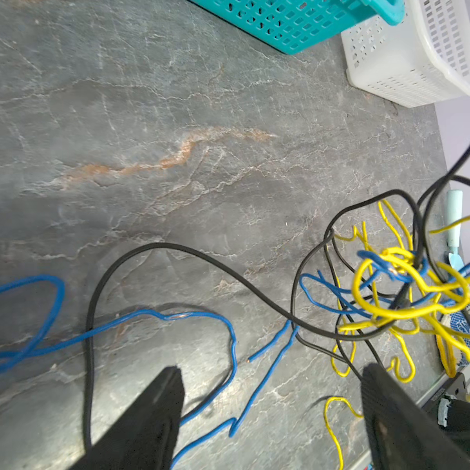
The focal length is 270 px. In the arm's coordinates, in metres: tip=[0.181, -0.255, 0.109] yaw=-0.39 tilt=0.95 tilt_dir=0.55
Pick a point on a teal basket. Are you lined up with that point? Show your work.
Teal basket: at (290, 25)
Where the gripper would land if it went straight down: (166, 350)
Error right in the image: about 0.070 m
Error up in the image: about 0.249 m
Image right, in the arm's axes = (cos(yaw), sin(yaw)) = (cos(-0.39), sin(-0.39)) = (0.925, -0.380)
Image up, in the arm's axes = (-sin(yaw), cos(yaw)) = (0.380, 0.925)
Move = error right * image right + error up * image up = 0.070 * (0.925, -0.380) + 0.249 * (0.380, 0.925) = (0.159, 0.204) m
Goal = tip + move = (0.181, -0.255) + (0.159, 0.204) = (0.340, -0.051) m
Distance to move = sqrt(0.159^2 + 0.204^2) = 0.259 m
Lined up (within 0.02 m)? 0.259 >= 0.02, so no
